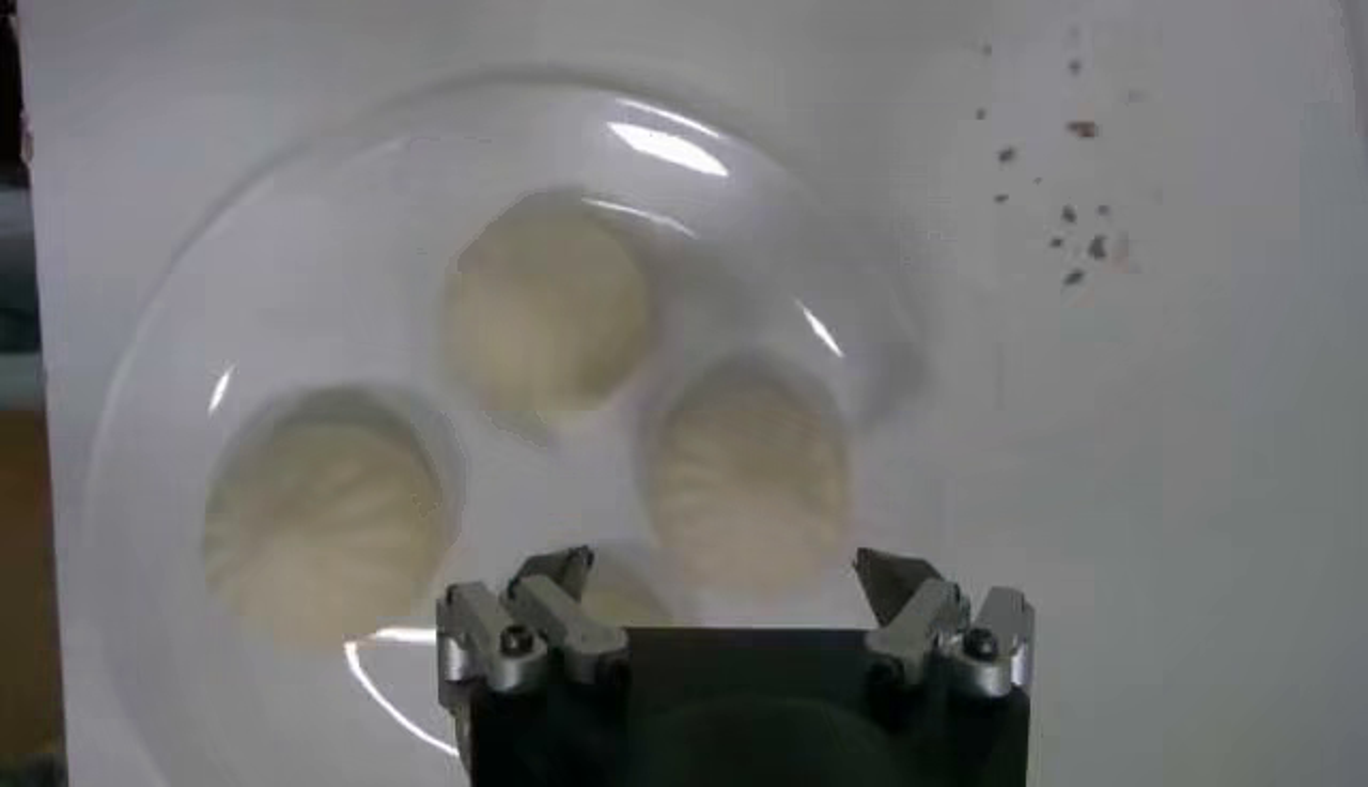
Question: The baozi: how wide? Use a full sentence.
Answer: To fit around the baozi, the fingers should spread 3.3 inches.

